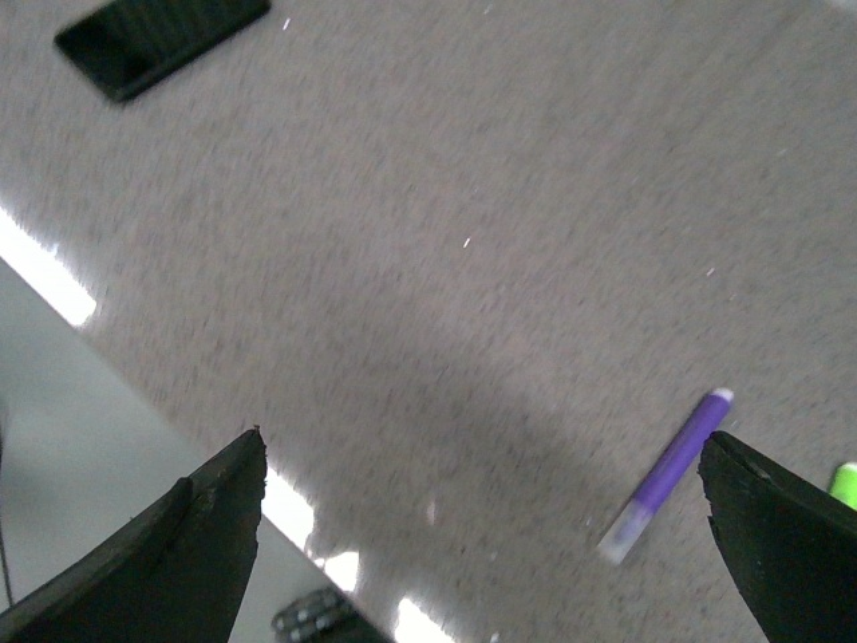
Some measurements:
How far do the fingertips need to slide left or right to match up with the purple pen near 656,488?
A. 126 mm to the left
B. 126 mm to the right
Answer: B
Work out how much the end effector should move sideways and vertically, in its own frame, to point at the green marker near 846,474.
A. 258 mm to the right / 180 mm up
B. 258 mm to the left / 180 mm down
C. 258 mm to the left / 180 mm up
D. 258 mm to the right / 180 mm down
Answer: D
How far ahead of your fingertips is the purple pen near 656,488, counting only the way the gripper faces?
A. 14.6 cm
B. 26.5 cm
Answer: A
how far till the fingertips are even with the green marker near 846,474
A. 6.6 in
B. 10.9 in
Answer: A
